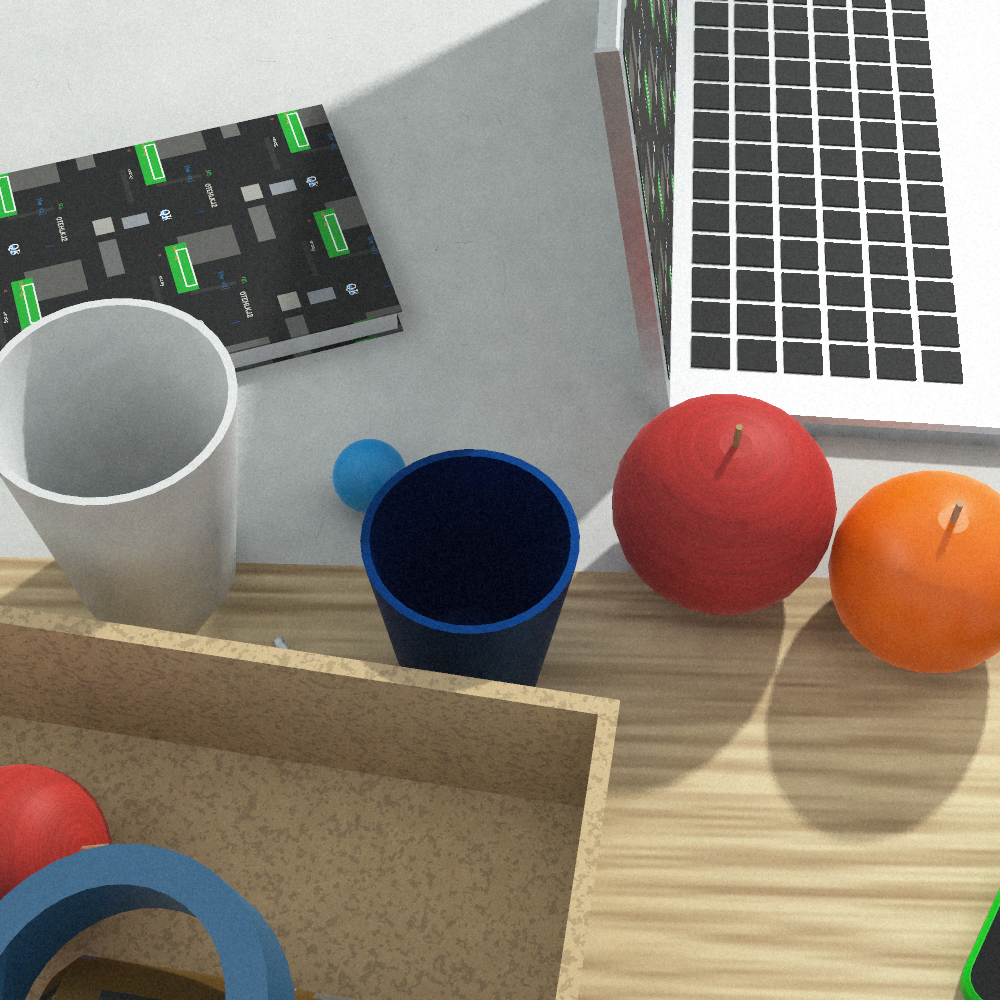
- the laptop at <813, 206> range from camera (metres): 0.757
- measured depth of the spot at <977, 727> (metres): 0.627
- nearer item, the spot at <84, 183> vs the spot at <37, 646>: spot at <37, 646>
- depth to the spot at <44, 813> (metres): 0.541
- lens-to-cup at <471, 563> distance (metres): 0.628
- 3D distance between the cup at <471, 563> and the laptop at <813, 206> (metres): 0.249
